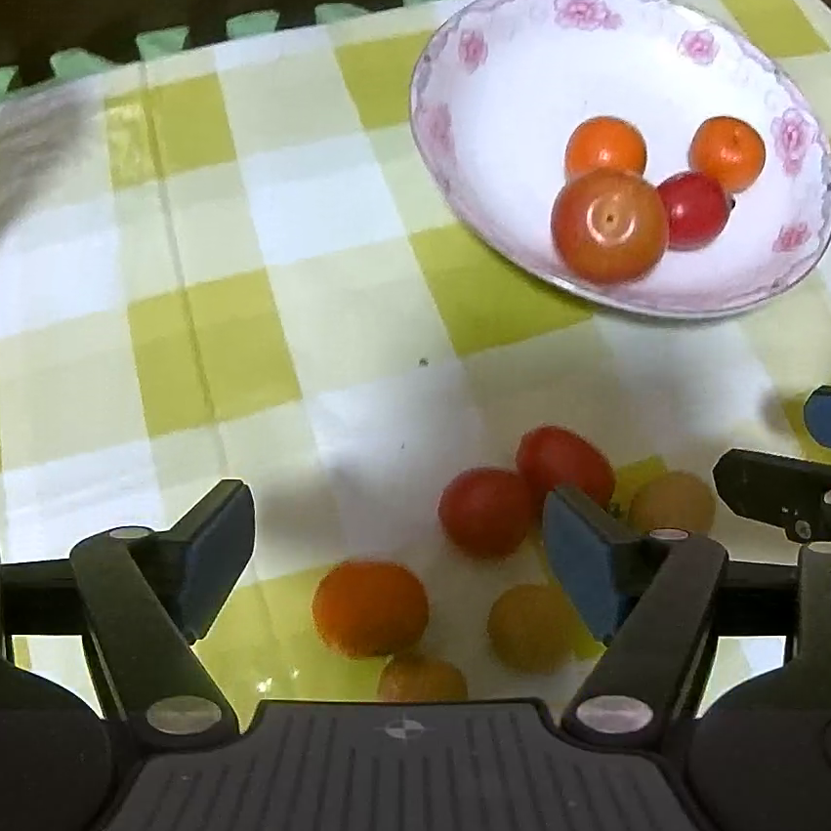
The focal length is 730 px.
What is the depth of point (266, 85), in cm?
31.5
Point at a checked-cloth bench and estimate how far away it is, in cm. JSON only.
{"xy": [93, 297], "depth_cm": 26.1}
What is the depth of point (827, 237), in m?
0.246
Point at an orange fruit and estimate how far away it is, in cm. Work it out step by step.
Pixel: (368, 606)
Edge pixels: (311, 609), (430, 609)
Span in the image = 430 − 311 = 119 px
True span ≈ 3.3 cm
Depth = focal length × true span / span in the image = 730 × 3.3 / 119 = 20.2 cm
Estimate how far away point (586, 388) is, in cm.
25.4
